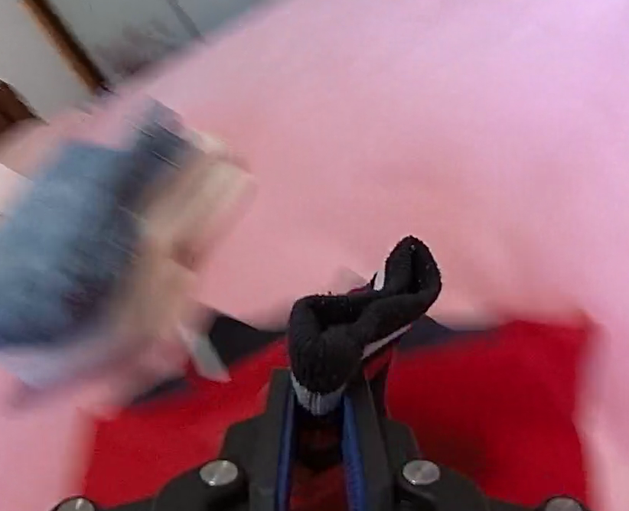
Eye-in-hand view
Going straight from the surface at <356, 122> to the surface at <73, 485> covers 41.6 centimeters.
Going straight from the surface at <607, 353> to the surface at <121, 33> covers 247.2 centimeters.
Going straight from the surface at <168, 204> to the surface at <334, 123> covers 19.2 centimeters.
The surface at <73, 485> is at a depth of 29.2 centimeters.
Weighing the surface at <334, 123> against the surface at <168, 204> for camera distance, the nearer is the surface at <168, 204>.
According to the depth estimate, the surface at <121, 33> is 204.8 centimeters from the camera.
